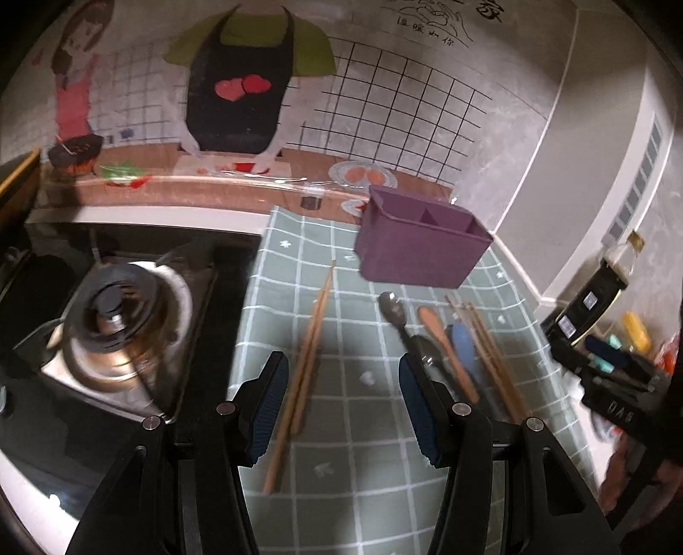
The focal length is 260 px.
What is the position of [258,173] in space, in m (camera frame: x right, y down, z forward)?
(-0.140, -0.189, 0.389)

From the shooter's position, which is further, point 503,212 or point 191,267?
point 503,212

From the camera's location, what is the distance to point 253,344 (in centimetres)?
24.4

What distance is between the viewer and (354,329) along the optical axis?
0.298 metres

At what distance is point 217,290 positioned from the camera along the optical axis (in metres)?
0.281

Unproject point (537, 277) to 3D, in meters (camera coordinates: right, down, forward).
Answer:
(0.351, -0.019, 0.381)

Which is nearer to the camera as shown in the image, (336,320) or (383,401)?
(383,401)

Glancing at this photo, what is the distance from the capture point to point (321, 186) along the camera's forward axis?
41.6 cm

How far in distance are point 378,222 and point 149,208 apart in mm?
407

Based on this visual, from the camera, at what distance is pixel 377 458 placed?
19.6cm

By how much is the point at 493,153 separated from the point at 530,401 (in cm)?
41.9

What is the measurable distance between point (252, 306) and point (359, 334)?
0.124 metres

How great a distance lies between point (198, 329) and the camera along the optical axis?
0.238 m

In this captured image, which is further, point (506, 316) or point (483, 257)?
point (483, 257)

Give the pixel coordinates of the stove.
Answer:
[115, 325]

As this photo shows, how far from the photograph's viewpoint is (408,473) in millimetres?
188

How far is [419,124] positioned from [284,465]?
0.471 meters

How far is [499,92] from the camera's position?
293 mm
